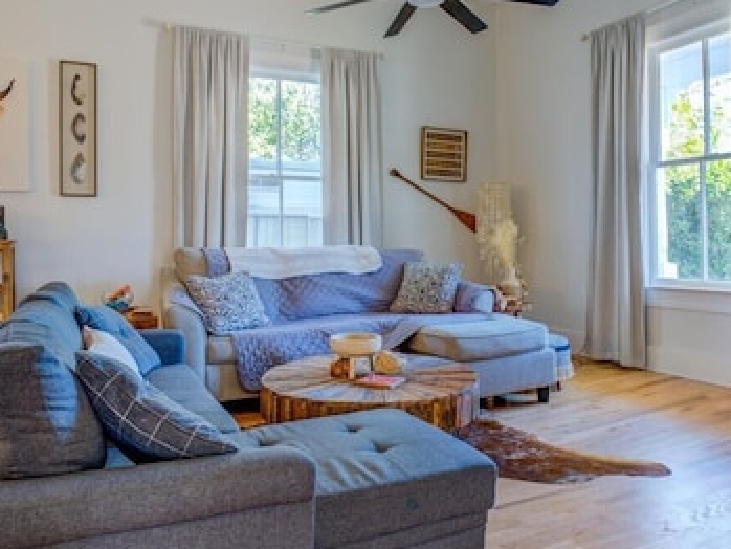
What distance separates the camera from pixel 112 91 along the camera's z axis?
4288mm

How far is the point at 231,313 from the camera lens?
12.3ft

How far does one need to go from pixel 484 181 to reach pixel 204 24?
2.84 m

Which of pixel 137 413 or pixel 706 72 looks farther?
pixel 706 72

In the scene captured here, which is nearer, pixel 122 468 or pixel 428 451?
pixel 122 468

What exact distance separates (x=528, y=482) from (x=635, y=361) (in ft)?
7.55

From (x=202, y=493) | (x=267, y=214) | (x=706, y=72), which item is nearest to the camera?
(x=202, y=493)

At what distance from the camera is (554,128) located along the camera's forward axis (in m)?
5.10

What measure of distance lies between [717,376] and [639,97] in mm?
2026

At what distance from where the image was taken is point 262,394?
2561mm

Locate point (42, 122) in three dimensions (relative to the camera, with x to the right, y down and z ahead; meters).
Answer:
(-2.21, -1.06, 4.14)

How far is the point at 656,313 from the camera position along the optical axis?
4392 mm

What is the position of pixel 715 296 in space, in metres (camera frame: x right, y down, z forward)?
(2.36, 0.14, 3.98)

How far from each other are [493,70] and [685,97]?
1965 mm

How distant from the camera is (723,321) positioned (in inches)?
155

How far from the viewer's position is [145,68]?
4.36 m

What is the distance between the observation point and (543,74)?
16.9 ft

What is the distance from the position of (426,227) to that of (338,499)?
4.06 meters

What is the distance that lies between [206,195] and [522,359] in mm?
2535

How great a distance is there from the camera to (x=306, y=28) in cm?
477

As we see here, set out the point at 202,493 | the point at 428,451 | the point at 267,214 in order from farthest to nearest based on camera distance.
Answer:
the point at 267,214 → the point at 428,451 → the point at 202,493

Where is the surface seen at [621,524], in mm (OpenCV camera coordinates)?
(925, 893, 2218)

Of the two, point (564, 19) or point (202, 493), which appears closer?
point (202, 493)
